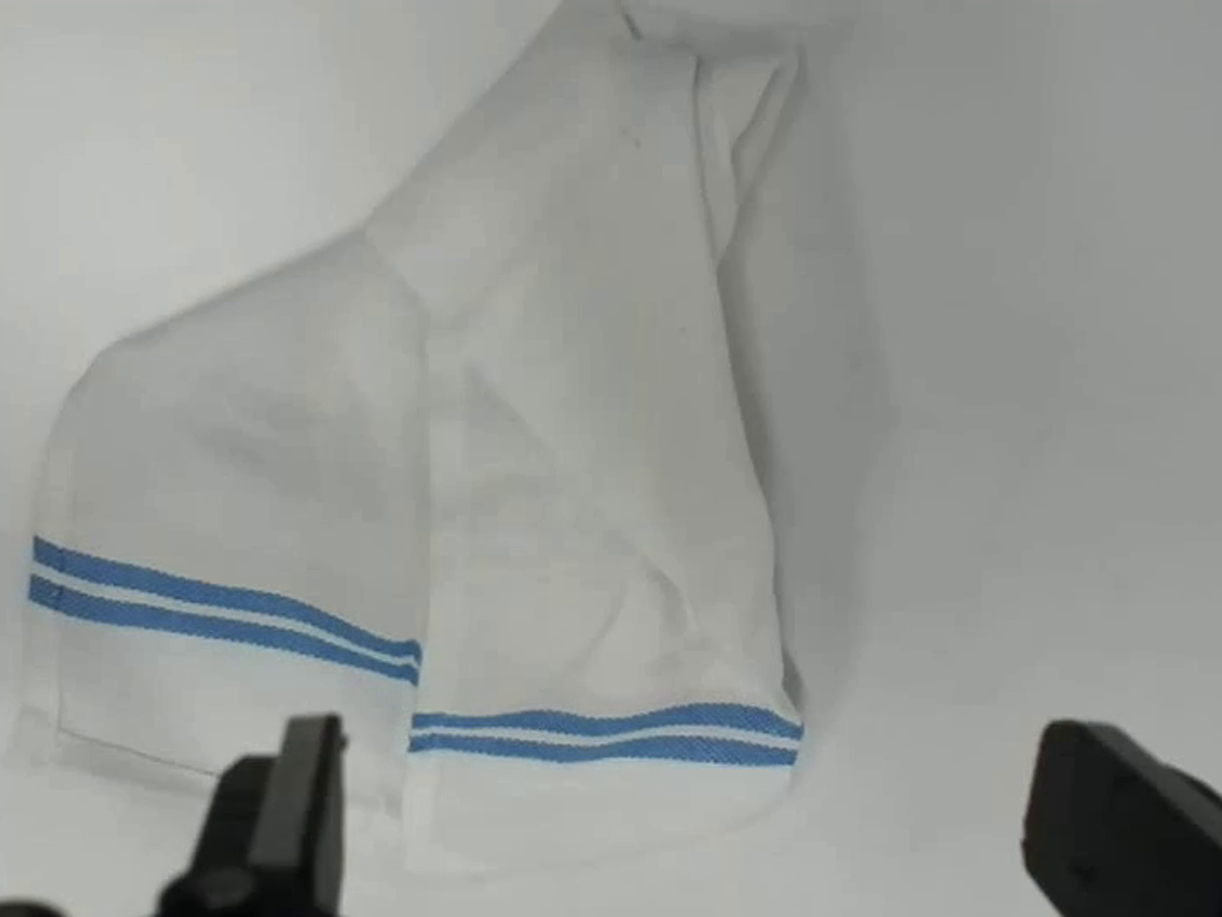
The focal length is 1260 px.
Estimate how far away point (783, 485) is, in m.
0.414
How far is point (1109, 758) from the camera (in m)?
0.146
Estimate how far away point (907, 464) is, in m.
0.410
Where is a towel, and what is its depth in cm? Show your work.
Location: (409, 521)
Opposite edges: (50, 438), (743, 433)
Span in the image = √((743 − 50)² + (438 − 433)²) = 693 px
Real span ≈ 23.2 cm
Depth = focal length × real span ÷ span in the image = 1260 × 23.2 ÷ 693 = 42.2 cm
